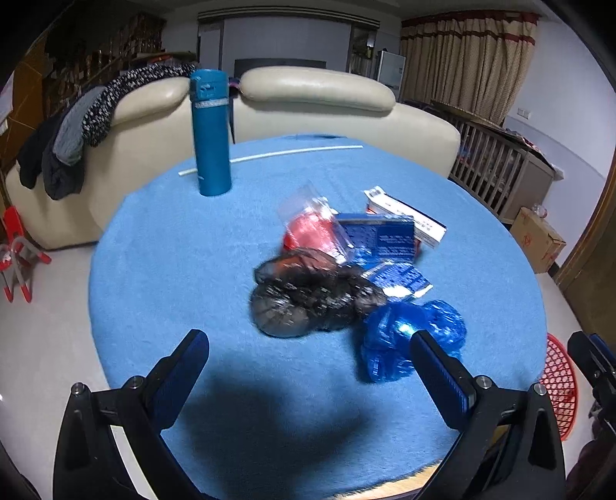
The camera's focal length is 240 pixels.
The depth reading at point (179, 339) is 0.196 m.
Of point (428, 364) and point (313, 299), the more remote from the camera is point (313, 299).
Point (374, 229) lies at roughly 0.243 m from the camera.
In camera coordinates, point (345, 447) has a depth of 0.143 m.
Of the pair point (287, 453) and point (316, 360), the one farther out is point (316, 360).
